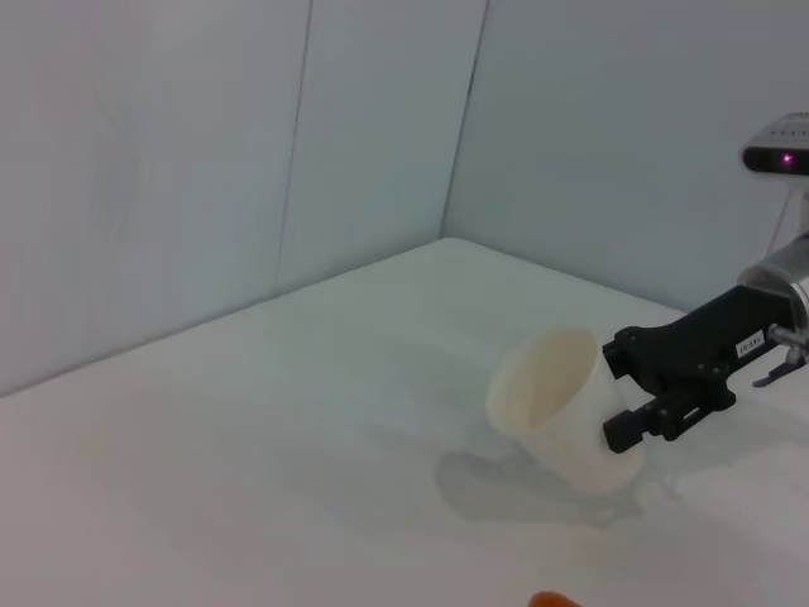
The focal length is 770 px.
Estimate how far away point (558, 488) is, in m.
0.503
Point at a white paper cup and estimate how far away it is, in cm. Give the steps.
Location: (554, 395)
Edges: (527, 342), (593, 493)
Size in the image = √((593 − 527)² + (493 − 342)²) = 165 px
True size ≈ 9.7 cm
Depth = focal length × true size ÷ size in the image = 770 × 9.7 ÷ 165 = 45.3 cm
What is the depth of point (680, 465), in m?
0.566
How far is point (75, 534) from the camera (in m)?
0.379
